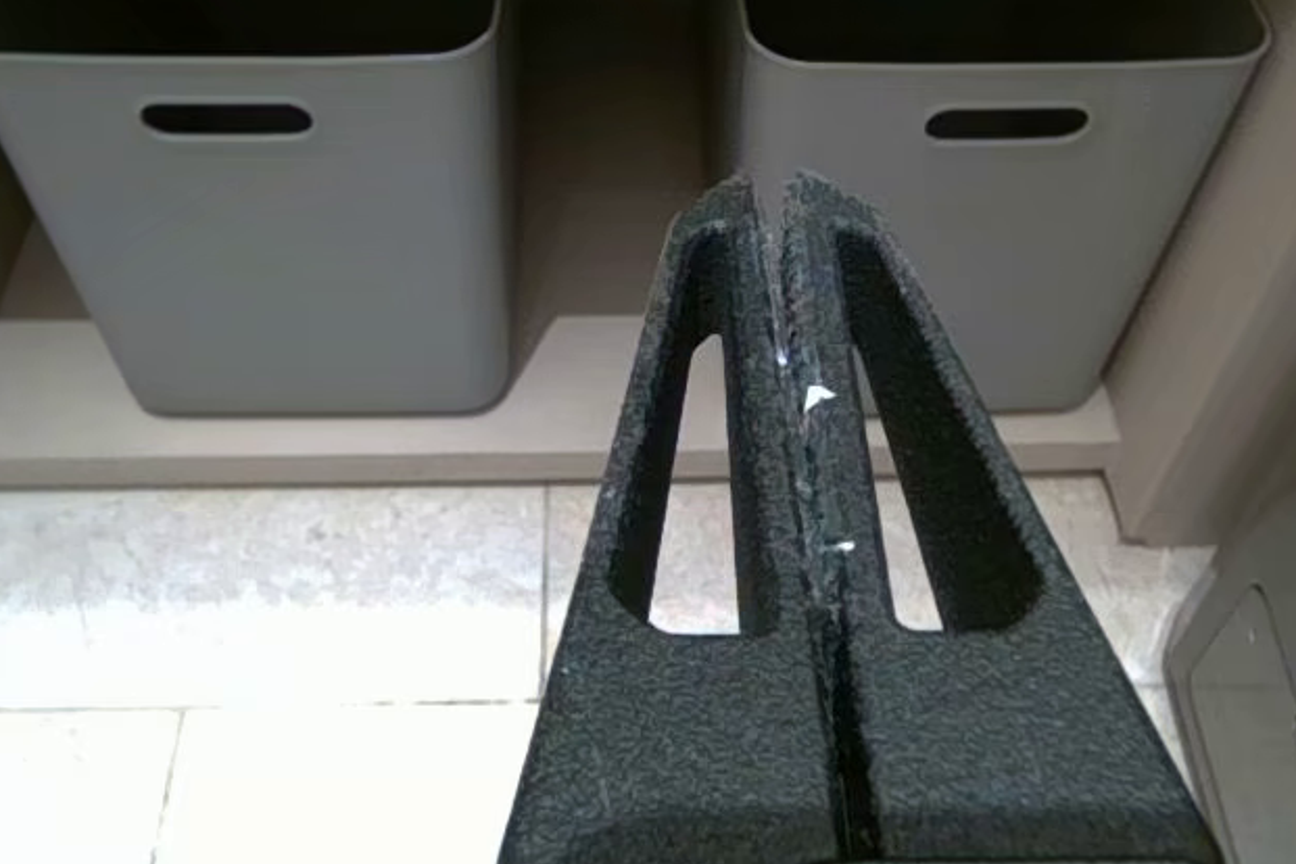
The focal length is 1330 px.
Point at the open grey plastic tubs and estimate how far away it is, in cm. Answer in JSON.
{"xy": [238, 134], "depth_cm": 63.5}
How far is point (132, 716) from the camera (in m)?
0.73
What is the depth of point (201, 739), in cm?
72.7
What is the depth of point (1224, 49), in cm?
66.8
